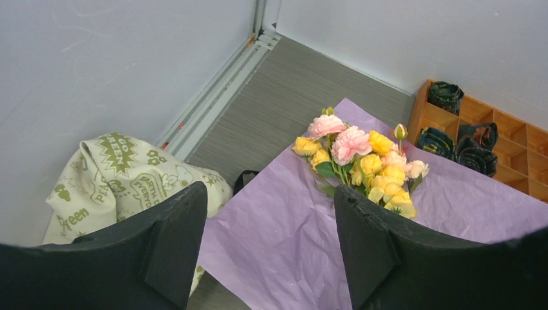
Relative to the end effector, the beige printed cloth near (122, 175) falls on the left.
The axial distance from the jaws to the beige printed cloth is 13 cm.
